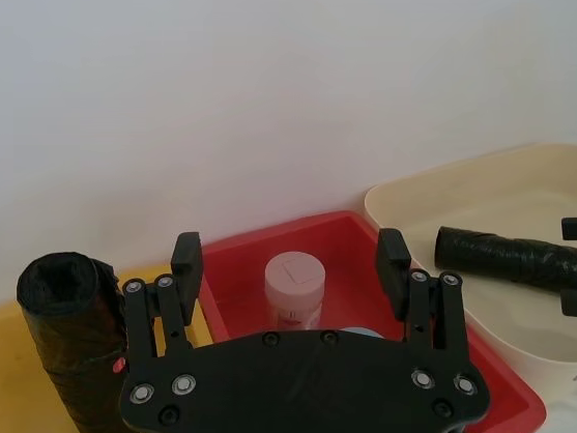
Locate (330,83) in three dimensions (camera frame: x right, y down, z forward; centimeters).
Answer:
(3.7, -11.6, 35.5)

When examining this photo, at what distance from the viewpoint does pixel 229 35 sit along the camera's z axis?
292 mm

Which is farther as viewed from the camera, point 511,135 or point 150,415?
point 511,135

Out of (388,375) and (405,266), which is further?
(405,266)

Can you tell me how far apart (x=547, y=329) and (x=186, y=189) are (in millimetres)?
366

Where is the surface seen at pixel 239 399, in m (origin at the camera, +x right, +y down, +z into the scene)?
(-0.012, 0.045, 0.100)

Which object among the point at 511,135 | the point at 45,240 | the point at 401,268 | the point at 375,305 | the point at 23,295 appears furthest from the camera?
the point at 511,135

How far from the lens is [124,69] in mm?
270

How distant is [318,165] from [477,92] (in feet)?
0.650

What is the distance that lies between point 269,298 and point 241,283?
0.075 meters

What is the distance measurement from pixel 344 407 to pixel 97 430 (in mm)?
241

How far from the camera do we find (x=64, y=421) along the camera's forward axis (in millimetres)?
314

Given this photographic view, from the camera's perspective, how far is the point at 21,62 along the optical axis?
0.238m

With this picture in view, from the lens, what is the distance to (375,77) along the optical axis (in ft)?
1.222

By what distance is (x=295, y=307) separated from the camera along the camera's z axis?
0.325m

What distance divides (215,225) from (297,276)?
0.094 m

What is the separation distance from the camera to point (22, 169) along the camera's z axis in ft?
0.877

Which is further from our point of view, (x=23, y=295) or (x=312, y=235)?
(x=312, y=235)

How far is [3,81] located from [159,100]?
0.095 meters

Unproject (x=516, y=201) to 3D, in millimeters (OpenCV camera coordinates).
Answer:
(318, -21, 573)

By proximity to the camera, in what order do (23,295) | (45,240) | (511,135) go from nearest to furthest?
(23,295), (45,240), (511,135)

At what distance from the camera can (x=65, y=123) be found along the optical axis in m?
0.268

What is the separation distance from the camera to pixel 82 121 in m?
0.273
